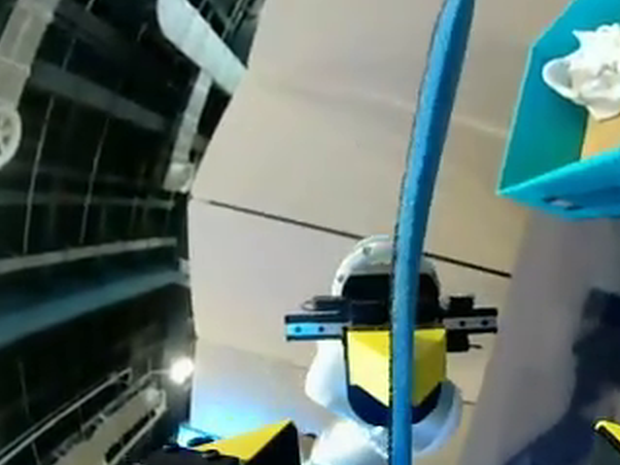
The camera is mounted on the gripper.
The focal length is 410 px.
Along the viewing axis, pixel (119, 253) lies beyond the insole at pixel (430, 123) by 17.4 ft.
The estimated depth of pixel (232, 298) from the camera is 6.2 ft.
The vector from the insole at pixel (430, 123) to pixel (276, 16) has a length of 6.3 ft.
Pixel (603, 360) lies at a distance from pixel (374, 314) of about 1.2 ft.
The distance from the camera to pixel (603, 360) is 1.3 ft.
